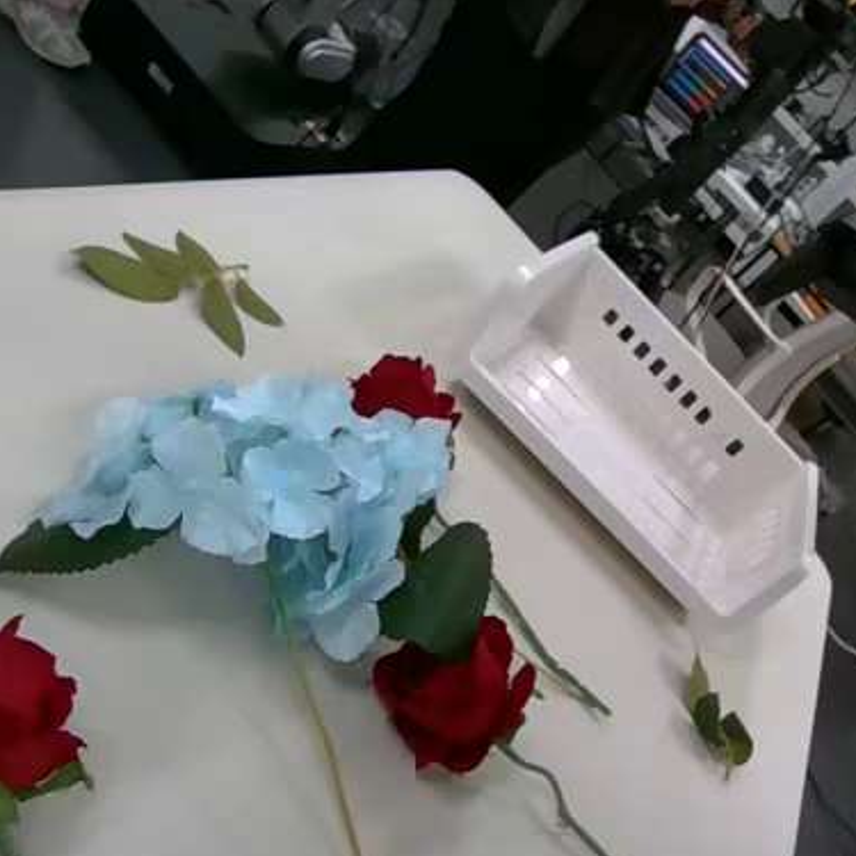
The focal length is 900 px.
[INFO] the large green leaf near (x=446, y=594) span across (cm): 5
[INFO] depth at the bloom near (x=453, y=715) (cm): 48
